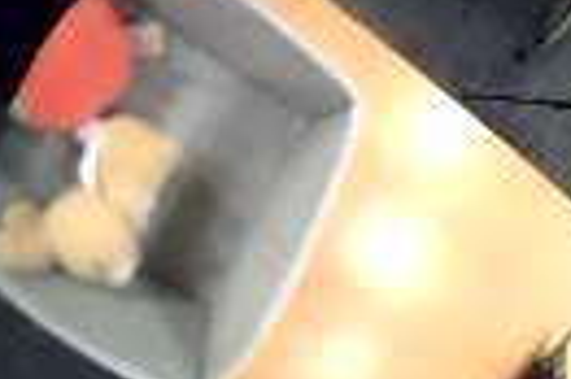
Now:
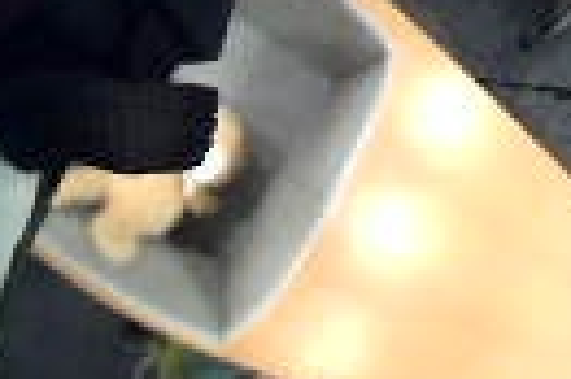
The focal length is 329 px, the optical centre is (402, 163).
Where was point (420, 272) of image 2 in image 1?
[414, 298]
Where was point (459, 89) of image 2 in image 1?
[442, 124]
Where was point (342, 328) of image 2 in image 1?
[342, 355]
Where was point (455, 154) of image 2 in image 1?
[446, 188]
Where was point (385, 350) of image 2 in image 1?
[382, 374]
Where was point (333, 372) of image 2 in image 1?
out of view
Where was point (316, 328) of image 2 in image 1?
[317, 356]
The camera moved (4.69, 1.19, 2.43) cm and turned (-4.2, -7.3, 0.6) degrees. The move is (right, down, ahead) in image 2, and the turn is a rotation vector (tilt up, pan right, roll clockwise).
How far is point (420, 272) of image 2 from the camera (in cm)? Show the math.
Same point in image 1: (414, 298)
Lens distortion: too large to triangulate
Depth ≈ 38.4 cm
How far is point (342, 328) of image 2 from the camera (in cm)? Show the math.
Same point in image 1: (342, 355)
Lens distortion: too large to triangulate
Depth ≈ 35.3 cm
